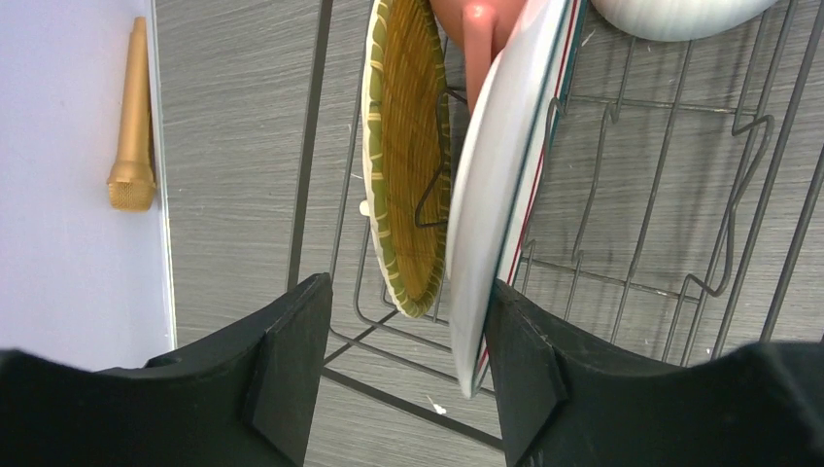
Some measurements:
Take the dish rack at 759,126 as the reference point: in the frame, is the pink mug up or down from it?

Up

Is the plain white plate at 539,34 located left or right of the gripper in the camera view?

Right

In the picture, is the tan woven round plate at 404,77 further left or further right than the dish rack at 759,126?

Left

To get to the dish rack at 759,126, which way along the depth axis does the plain white plate at 539,34 move, closer to the camera or farther from it?

Farther

Answer farther or closer: relative to the camera, which way must the plain white plate at 539,34 move to reach the tan woven round plate at 404,77?

Farther

Tell me the move, in the camera's own directions (left/right, up/down, forward/back), that brings the pink mug at 479,21 to where the tan woven round plate at 404,77 is. Use cm. Round it.

3cm to the left, 3cm down and 1cm back

